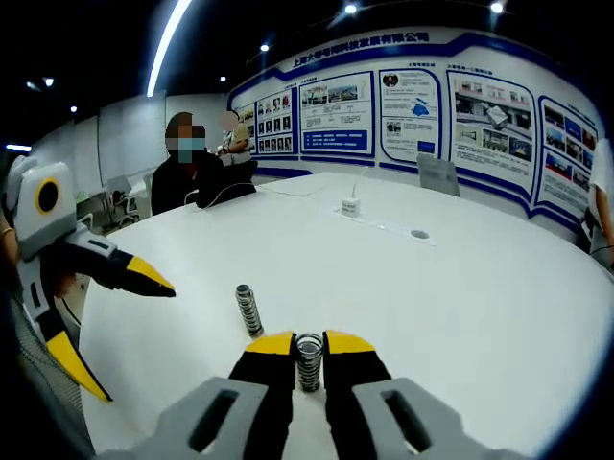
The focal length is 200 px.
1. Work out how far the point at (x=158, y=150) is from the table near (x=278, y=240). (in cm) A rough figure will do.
463 cm
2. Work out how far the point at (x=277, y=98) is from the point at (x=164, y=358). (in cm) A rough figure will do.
355 cm
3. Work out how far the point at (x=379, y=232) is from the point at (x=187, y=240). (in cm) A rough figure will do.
40 cm
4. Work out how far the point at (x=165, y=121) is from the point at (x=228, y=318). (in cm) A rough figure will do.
489 cm
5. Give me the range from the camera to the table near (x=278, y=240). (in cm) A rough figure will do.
37 cm
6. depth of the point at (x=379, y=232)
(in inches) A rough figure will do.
15 in
